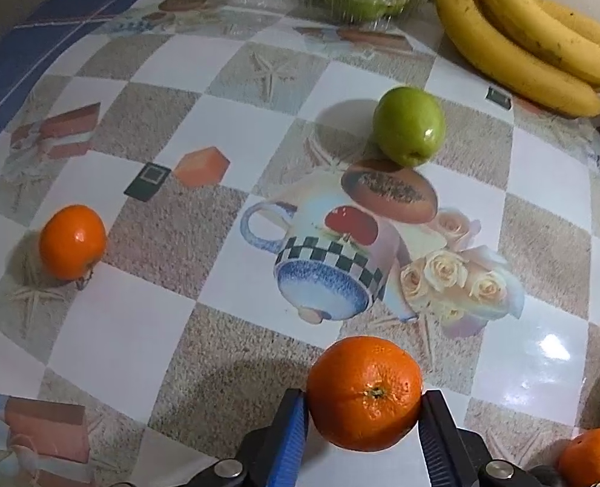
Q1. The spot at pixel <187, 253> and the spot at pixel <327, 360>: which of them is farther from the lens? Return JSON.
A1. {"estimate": "spot at pixel <187, 253>"}

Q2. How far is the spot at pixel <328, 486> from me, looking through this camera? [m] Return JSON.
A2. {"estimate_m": 0.129}

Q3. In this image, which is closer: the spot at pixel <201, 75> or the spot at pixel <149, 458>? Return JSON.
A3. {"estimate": "spot at pixel <149, 458>"}

